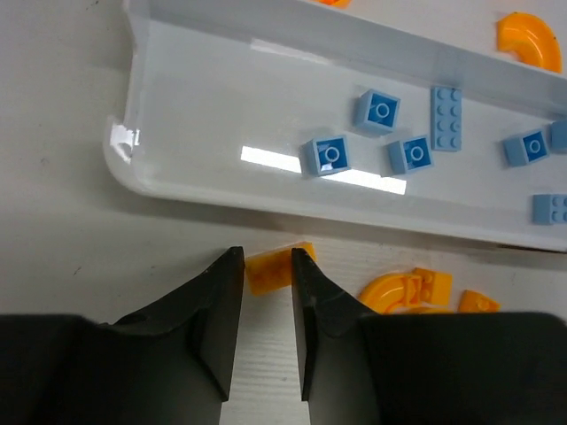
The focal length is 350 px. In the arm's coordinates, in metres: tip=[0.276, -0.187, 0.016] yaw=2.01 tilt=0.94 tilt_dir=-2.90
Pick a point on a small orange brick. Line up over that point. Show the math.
Small orange brick: pixel (268, 269)
Where the gripper would land: (270, 254)
Offset right in the picture: about -0.001 m
Offset up in the picture: about -0.006 m
Picture right, in the arm's axes = (cos(yaw), sin(yaw)) = (cos(2.01), sin(2.01)) = (-0.425, 0.905)
Picture up, in the arm's axes = (-sin(yaw), cos(yaw)) = (-0.905, -0.425)
Move = offset right * picture right + offset up * picture up = -0.001 * (-0.425, 0.905) + (-0.006) * (-0.905, -0.425) = (0.006, 0.002) m
Goal = tip + move = (0.276, -0.187) + (0.006, 0.002) = (0.282, -0.185) m
Length of the move = sqrt(0.006^2 + 0.002^2) = 0.006 m
Already lined up (within 0.02 m)? 0.006 < 0.02, so yes
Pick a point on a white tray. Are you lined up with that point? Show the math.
White tray: pixel (227, 101)
Where the gripper would land: (270, 254)
Offset right in the picture: about -0.018 m
Offset up in the picture: about 0.067 m
Picture right, in the arm's axes = (cos(yaw), sin(yaw)) = (cos(2.01), sin(2.01)) = (-0.425, 0.905)
Picture up, in the arm's axes = (-sin(yaw), cos(yaw)) = (-0.905, -0.425)
Move = offset right * picture right + offset up * picture up = -0.018 * (-0.425, 0.905) + 0.067 * (-0.905, -0.425) = (-0.053, -0.045) m
Goal = tip + move = (0.276, -0.187) + (-0.053, -0.045) = (0.223, -0.232) m
Length of the move = sqrt((-0.053)^2 + (-0.045)^2) = 0.070 m
Lined up (within 0.02 m)? 0.070 >= 0.02, so no
